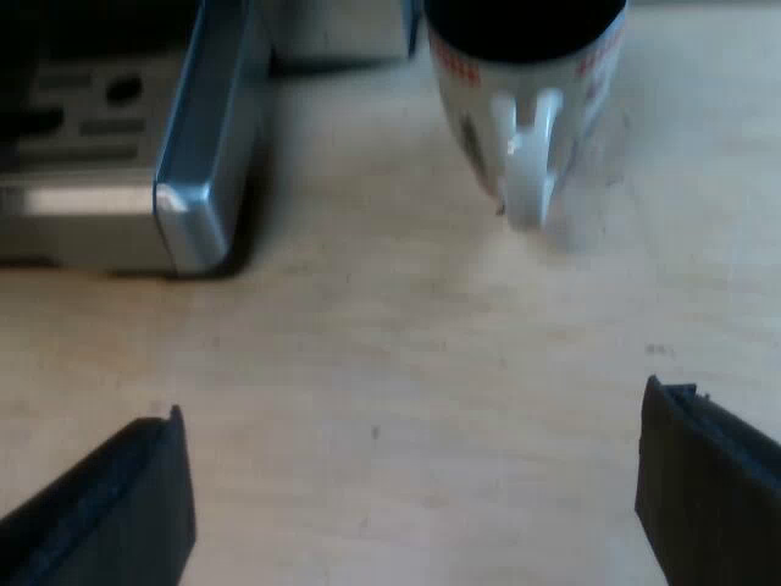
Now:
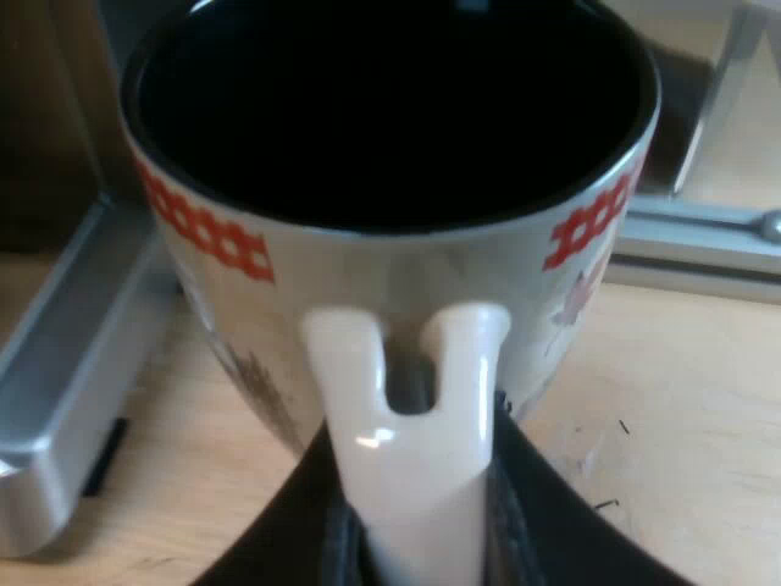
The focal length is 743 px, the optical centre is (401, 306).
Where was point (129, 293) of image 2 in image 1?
[234, 80]
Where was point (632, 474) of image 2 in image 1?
[636, 160]
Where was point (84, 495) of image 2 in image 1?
[235, 234]
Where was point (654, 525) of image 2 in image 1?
[653, 192]
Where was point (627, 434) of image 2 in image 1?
[628, 128]
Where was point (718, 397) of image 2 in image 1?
[705, 93]
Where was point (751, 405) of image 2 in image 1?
[732, 95]
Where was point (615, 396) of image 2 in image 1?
[621, 105]
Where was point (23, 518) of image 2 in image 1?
[206, 241]
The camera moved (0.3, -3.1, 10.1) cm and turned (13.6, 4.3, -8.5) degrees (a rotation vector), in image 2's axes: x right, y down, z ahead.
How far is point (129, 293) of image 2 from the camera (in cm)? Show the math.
Same point in image 1: (234, 80)
Lens distortion: small
With the camera's turn undone = (234, 80) rotated by (-13.6, -4.3, 8.5) degrees = (205, 235)
Disparity in x = 205 - 129 = 76 px
Pixels from centre = 205 - 401 = -196 px
Depth = (focal length * move right - pixels from centre * move ahead) / disparity = (743 * 0.3 - (-196) * 10.1) / 76 = (222.9 - (-1979.6)) / 76 = 2202.5 / 76 = 29.0 cm
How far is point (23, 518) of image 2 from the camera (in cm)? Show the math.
Same point in image 1: (206, 241)
Lens distortion: small
With the camera's turn undone = (206, 241) rotated by (-13.6, -4.3, 8.5) degrees = (143, 385)
Disparity in y = 385 - 518 = -133 px
Pixels from centre = 385 - 306 = 79 px
Depth = (focal length * move down - pixels from centre * move ahead) / disparity = (743 * (-3.1) - 79 * 10.1) / (-133) = (-2303.3 - 797.9) / (-133) = -3101.2 / (-133) = 23.3 cm
